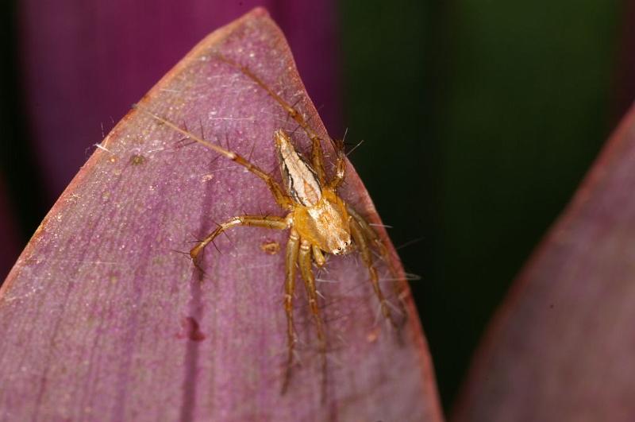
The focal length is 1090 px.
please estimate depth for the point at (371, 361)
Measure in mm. 49 millimetres
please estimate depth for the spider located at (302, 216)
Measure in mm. 64 millimetres
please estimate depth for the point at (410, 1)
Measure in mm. 67 millimetres
